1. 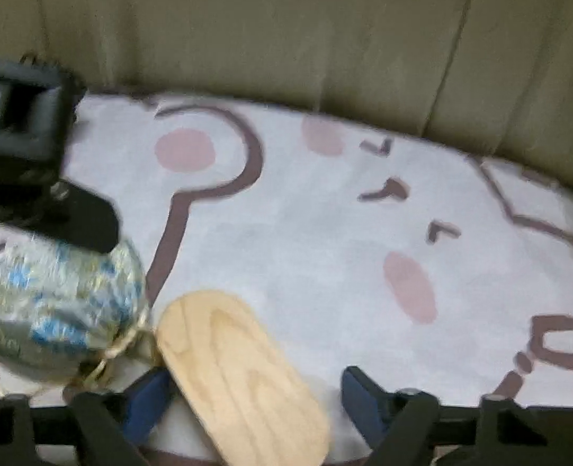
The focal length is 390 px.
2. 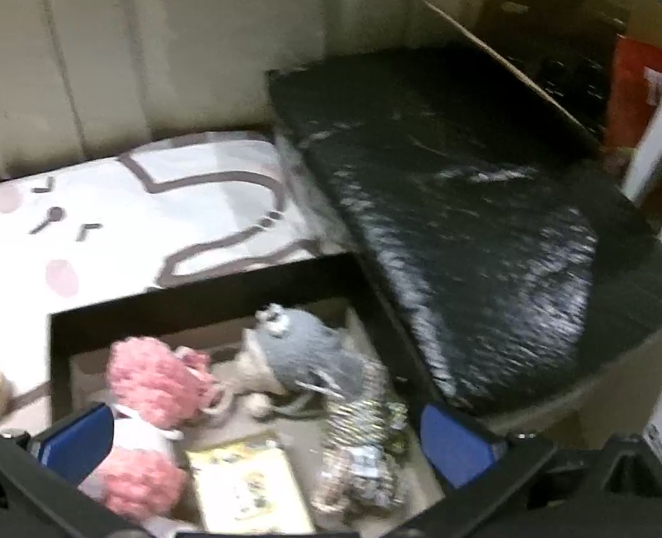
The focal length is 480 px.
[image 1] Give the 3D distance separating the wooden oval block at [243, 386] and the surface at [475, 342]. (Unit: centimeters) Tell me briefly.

Best guess: 13.3 cm.

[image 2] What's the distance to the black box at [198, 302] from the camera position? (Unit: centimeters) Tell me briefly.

It's 28.8 cm away.

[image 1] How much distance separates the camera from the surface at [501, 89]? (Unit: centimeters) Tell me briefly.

About 27.2 cm from the camera.

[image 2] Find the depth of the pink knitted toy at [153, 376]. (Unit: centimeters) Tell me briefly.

It's roughly 24.3 cm from the lens.

